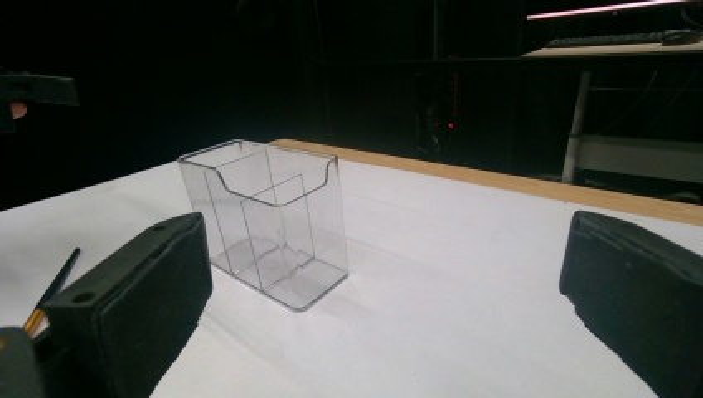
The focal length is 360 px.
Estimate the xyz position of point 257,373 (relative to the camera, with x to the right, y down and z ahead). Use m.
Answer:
(-0.056, 0.106, 0.217)

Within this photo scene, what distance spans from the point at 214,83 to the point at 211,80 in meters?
0.016

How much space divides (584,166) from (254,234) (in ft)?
5.562

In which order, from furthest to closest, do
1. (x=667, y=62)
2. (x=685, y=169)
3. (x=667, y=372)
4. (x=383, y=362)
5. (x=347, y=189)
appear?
(x=685, y=169), (x=667, y=62), (x=347, y=189), (x=383, y=362), (x=667, y=372)

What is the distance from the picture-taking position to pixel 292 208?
23.2 cm

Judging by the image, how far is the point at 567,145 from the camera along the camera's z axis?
1505mm

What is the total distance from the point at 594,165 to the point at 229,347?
1722mm

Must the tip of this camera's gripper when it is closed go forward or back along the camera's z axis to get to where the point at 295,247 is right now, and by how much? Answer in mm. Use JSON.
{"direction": "forward", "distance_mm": 133}

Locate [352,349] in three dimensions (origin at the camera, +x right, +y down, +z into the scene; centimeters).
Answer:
(0.1, 9.6, 22.9)

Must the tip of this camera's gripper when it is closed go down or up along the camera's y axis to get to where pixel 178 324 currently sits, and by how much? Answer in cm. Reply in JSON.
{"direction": "down", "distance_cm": 2.0}

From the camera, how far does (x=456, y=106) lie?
83.63 inches

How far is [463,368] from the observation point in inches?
8.23

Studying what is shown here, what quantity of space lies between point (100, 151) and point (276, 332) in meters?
1.067

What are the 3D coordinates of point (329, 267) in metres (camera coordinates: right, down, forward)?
(-0.017, 0.053, 0.277)

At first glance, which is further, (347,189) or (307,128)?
(307,128)

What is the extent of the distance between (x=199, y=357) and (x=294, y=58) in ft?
5.008

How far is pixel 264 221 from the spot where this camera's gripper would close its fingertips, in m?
0.144

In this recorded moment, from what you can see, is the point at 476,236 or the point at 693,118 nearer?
the point at 476,236

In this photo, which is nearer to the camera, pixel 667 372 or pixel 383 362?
pixel 667 372

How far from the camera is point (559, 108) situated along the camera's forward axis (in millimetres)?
1564

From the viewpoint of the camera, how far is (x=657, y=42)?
42.99 inches

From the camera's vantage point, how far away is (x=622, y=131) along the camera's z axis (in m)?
1.684

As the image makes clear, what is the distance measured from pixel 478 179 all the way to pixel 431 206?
0.450 feet

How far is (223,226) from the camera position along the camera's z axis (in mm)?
283

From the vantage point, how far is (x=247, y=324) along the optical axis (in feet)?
0.843

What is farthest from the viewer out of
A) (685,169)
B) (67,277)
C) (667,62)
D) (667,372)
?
(685,169)

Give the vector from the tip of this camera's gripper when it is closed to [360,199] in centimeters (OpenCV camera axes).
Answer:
(0.3, -0.5, 32.2)
